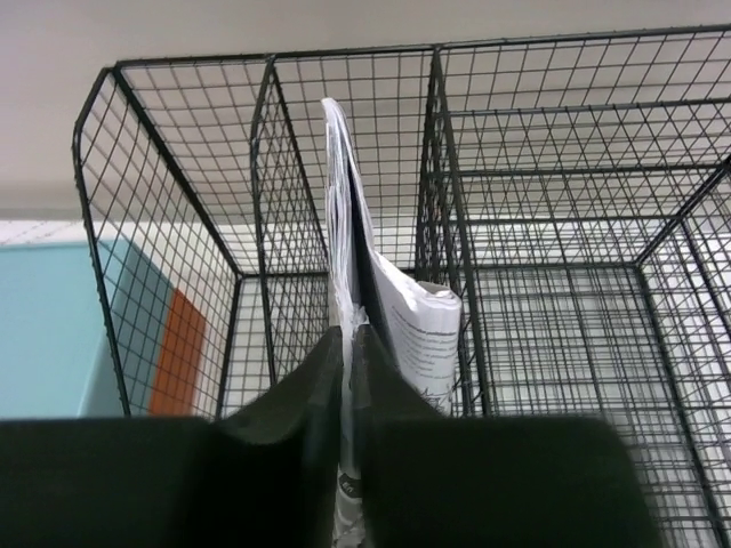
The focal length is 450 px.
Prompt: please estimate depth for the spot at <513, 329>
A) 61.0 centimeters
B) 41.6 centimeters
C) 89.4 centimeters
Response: B) 41.6 centimeters

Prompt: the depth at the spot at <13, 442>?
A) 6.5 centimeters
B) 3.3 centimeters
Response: B) 3.3 centimeters

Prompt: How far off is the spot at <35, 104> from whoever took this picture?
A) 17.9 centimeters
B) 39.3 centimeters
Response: B) 39.3 centimeters

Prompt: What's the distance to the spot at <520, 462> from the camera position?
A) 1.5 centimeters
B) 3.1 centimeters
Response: B) 3.1 centimeters

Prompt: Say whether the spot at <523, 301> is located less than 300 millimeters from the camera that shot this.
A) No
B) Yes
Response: A) No

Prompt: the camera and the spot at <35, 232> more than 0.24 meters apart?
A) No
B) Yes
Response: B) Yes

